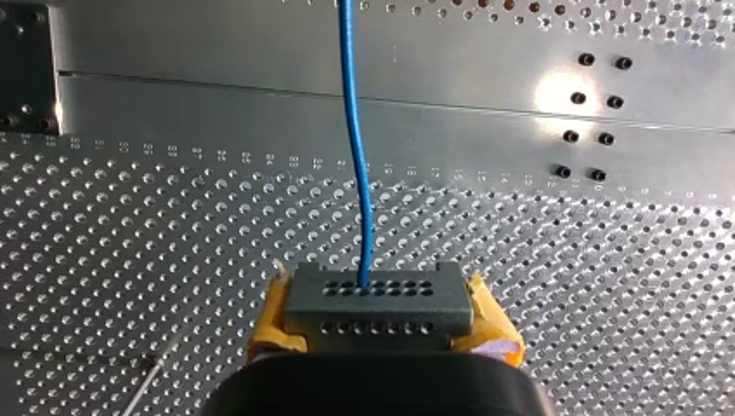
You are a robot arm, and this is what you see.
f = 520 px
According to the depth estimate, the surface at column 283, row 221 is 45.3 cm from the camera.
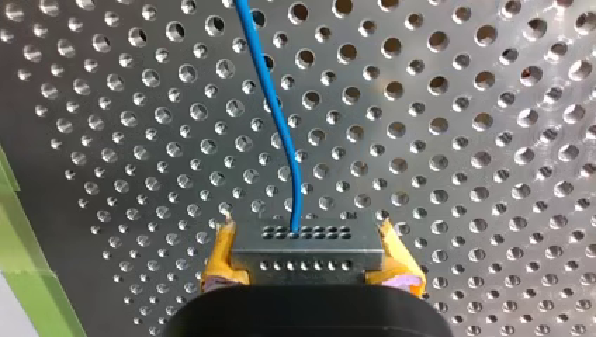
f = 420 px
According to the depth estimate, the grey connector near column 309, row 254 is 11.4 cm from the camera.
